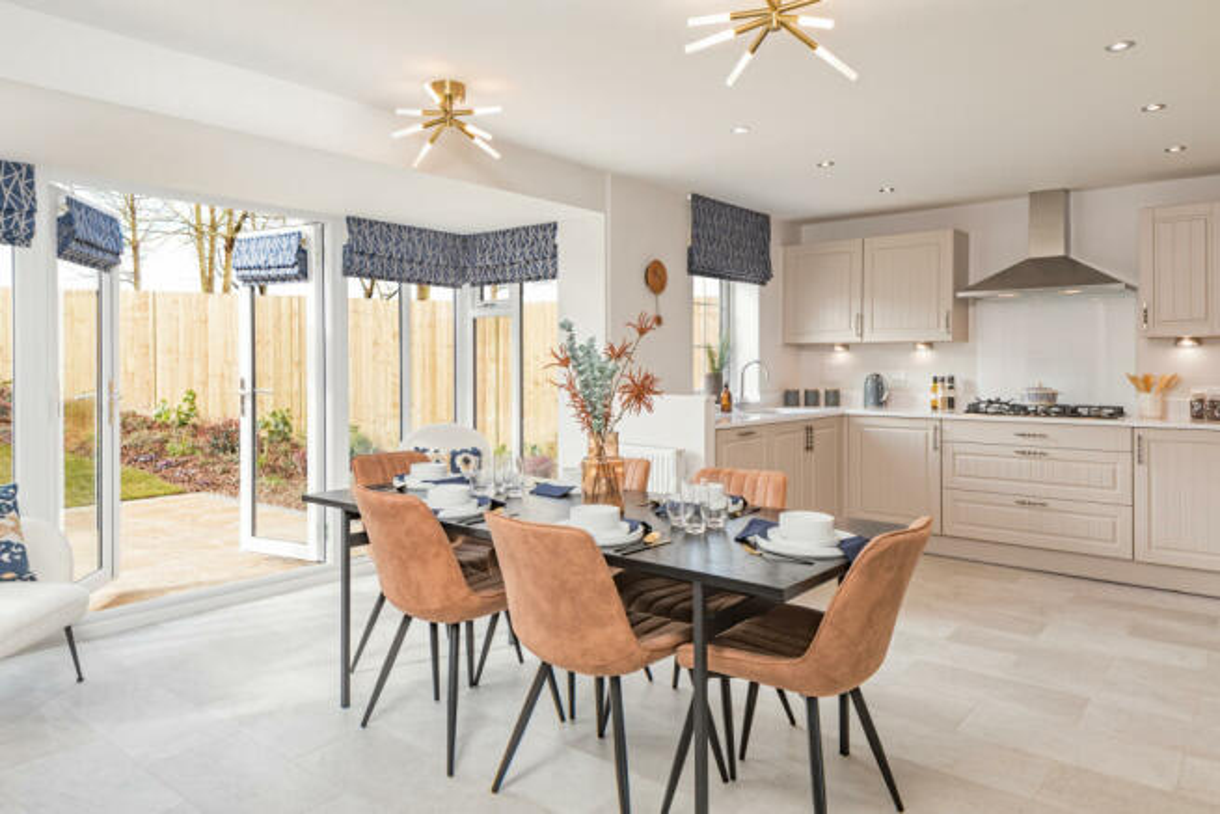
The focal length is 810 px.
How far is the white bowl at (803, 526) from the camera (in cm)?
211.5
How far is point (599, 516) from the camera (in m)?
2.230
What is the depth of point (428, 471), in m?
3.100
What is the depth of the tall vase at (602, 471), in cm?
268.2
